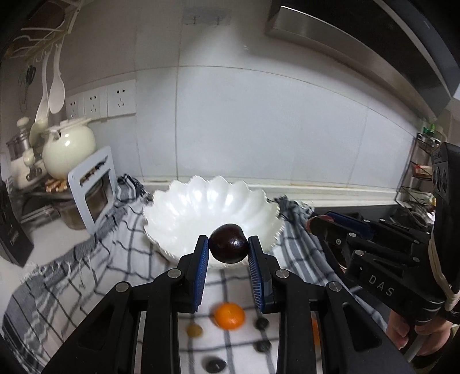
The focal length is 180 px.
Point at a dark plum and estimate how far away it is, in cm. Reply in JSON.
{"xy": [228, 244], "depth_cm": 11.5}
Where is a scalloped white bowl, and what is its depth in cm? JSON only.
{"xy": [184, 213], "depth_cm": 41.5}
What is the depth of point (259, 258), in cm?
9.3
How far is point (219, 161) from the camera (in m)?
0.47
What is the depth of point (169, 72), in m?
0.33
